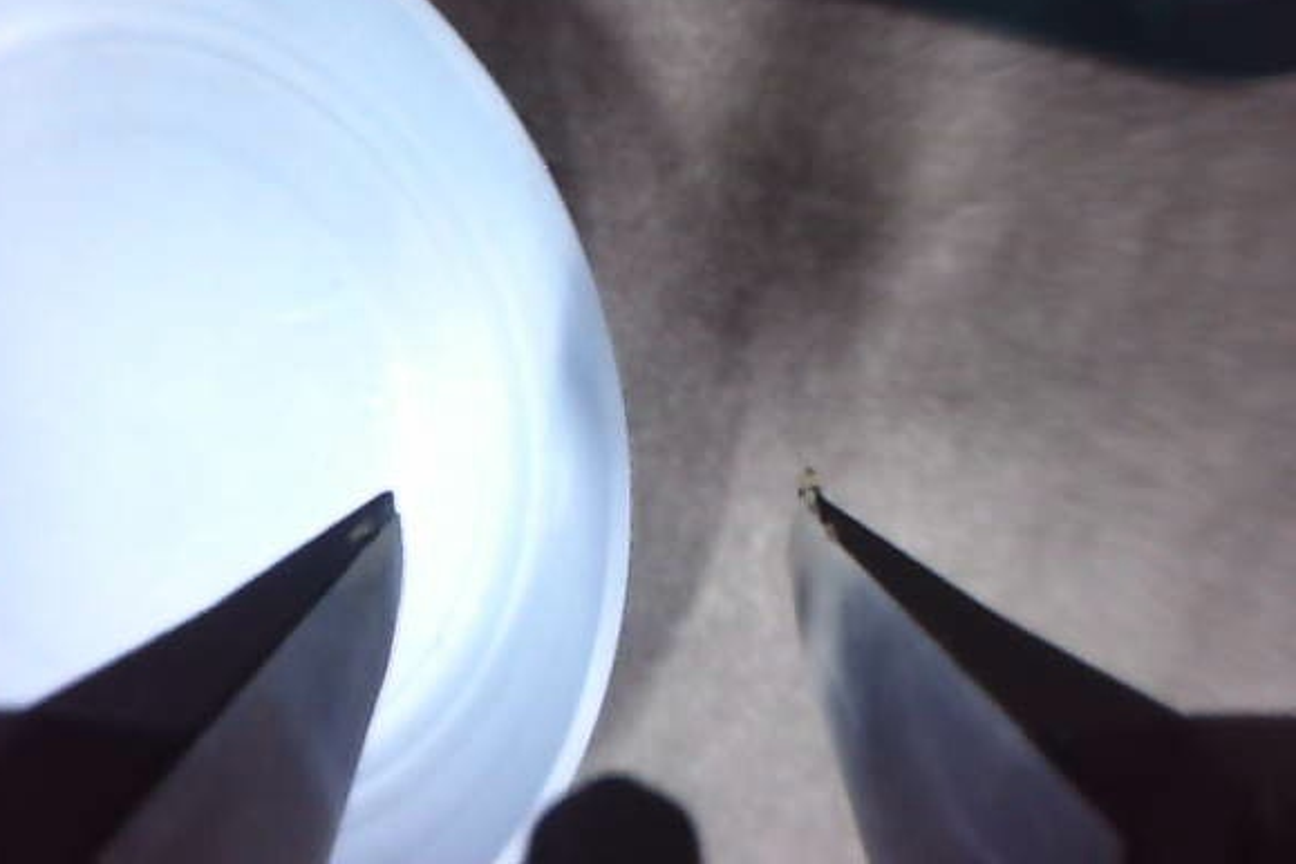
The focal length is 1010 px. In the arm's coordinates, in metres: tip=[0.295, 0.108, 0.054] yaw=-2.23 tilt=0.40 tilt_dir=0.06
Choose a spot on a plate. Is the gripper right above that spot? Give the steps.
Plate: at (229, 269)
Going straight down, the gripper lands at: (673, 485)
Offset right in the picture: about -0.081 m
Offset up in the picture: about 0.034 m
Picture right, in the arm's axes = (cos(yaw), sin(yaw)) = (cos(-2.23), sin(-2.23)) = (-0.612, -0.790)
Picture up, in the arm's axes = (-sin(yaw), cos(yaw)) = (0.790, -0.612)
Move = offset right * picture right + offset up * picture up = -0.081 * (-0.612, -0.790) + 0.034 * (0.790, -0.612) = (0.076, 0.043) m
Target = tip + move = (0.295, 0.108) + (0.076, 0.043) = (0.371, 0.151) m
Length of the move = sqrt(0.076^2 + 0.043^2) = 0.087 m
Lined up (within 0.02 m)? 0.087 >= 0.02, so no
